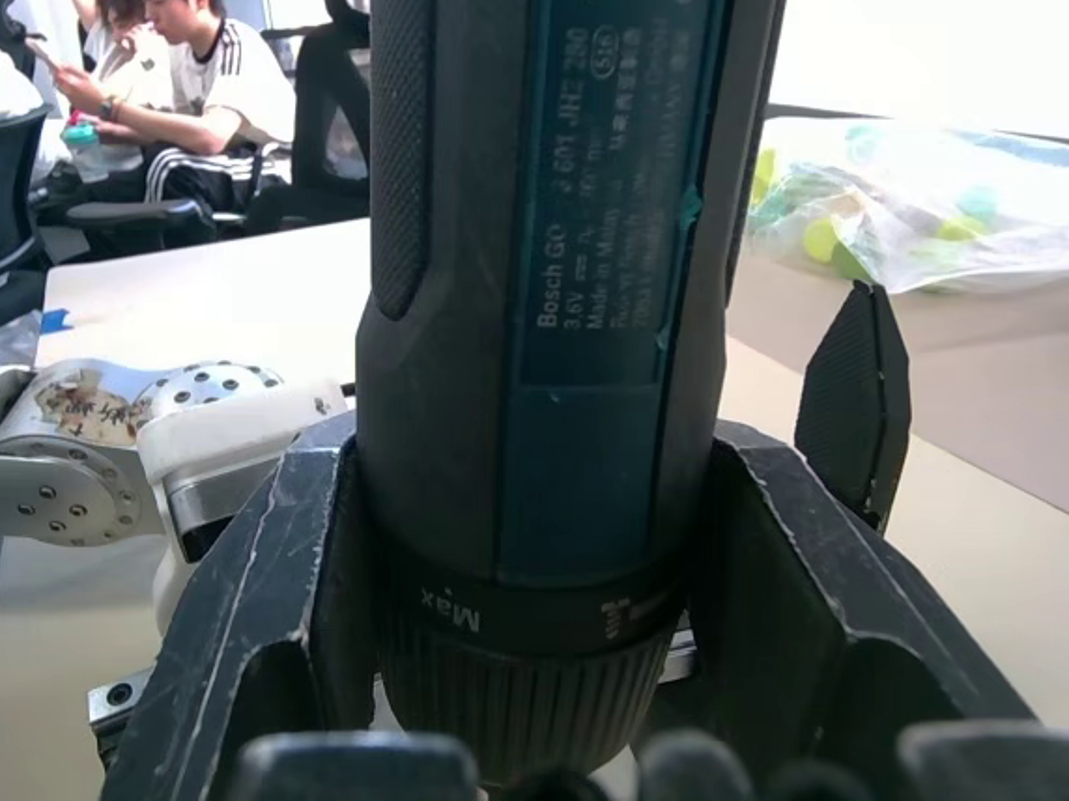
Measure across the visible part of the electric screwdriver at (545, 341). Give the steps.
Actual size ≈ 3.4 cm
Edges: (359, 335), (724, 348)
Size in pixels = √((724 - 359)² + (348 - 335)²) = 365 px
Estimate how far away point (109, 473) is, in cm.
25.0
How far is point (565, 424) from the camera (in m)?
0.06
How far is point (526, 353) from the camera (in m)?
0.06
